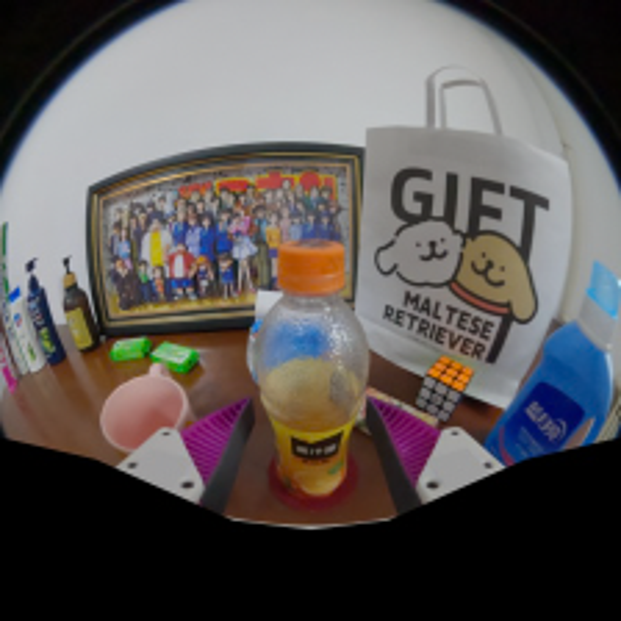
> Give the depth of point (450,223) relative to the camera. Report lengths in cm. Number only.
24.8
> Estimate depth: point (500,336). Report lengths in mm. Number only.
232
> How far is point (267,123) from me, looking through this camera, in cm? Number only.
39.8
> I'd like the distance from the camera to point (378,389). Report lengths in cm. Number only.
32.0
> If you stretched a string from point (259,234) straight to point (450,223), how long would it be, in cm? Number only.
32.4
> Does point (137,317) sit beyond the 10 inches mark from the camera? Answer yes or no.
yes
